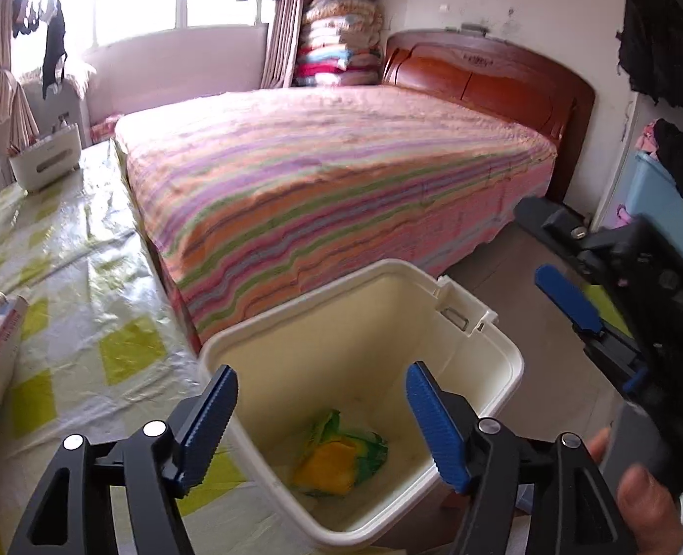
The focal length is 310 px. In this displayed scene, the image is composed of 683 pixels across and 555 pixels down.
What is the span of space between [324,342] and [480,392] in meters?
0.16

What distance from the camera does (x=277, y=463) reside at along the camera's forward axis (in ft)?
1.06

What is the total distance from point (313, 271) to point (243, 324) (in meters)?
0.27

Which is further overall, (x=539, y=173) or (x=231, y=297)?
(x=539, y=173)

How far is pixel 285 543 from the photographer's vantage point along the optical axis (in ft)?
0.36

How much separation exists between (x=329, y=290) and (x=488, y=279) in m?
1.06

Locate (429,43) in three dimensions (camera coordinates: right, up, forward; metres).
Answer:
(0.708, 1.806, 1.765)

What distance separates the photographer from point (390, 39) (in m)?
1.98

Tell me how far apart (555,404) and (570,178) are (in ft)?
5.02

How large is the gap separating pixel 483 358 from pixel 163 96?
2.86 metres

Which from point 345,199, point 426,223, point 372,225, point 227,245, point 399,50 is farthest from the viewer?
point 399,50

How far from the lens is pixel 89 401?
0.15m

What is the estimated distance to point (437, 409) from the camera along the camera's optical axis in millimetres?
85

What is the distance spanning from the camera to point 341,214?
18.75 inches

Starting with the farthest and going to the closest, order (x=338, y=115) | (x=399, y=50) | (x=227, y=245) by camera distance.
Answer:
(x=399, y=50), (x=338, y=115), (x=227, y=245)

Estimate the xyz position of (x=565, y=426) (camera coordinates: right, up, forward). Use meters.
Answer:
(0.700, -0.444, 0.661)

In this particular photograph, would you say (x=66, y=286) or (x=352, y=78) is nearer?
(x=66, y=286)

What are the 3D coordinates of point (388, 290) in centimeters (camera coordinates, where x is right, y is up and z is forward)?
(4.6, -1.3, 29.8)

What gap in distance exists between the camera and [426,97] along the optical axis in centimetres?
180.6

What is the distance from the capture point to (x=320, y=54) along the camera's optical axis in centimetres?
211.6

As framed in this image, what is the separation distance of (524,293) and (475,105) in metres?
1.37

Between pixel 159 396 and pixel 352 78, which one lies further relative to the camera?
pixel 352 78

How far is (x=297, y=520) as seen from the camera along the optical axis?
0.12 meters
